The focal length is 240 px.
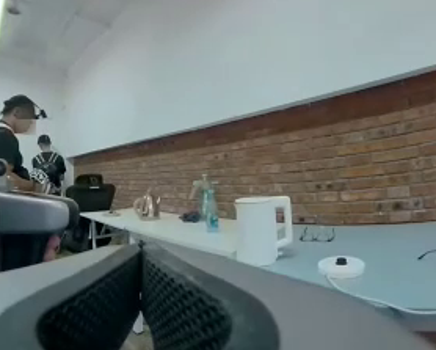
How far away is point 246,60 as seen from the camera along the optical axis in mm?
1363

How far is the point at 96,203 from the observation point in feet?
6.442

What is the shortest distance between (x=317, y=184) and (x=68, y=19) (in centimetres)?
316.2

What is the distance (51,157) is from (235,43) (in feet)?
8.584

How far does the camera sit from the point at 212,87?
1531mm

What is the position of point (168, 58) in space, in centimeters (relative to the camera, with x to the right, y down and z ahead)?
(-37.3, -95.5, 176.0)

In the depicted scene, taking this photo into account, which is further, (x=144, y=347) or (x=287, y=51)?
(x=144, y=347)

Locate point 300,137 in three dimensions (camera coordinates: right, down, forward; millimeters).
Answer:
(469, -200, 1355)

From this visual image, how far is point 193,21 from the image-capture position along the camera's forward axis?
1.579 meters

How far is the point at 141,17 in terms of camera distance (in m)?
1.967

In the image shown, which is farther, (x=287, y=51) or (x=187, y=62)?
(x=187, y=62)

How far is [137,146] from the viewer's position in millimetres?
2254

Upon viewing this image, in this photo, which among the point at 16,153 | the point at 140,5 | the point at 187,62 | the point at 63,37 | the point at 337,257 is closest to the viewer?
the point at 337,257

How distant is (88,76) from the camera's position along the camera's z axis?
8.891ft

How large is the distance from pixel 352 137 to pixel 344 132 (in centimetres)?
4.6

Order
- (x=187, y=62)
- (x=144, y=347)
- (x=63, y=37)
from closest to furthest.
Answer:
(x=144, y=347) < (x=187, y=62) < (x=63, y=37)

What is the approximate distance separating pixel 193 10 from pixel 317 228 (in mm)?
1703

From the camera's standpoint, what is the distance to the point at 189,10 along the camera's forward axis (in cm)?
159.3

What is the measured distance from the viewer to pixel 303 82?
1.191 metres

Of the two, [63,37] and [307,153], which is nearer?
[307,153]

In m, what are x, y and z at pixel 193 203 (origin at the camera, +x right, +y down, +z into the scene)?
(-0.181, 0.219, 1.836)

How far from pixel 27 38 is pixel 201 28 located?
281.1cm

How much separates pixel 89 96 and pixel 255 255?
2.872 metres
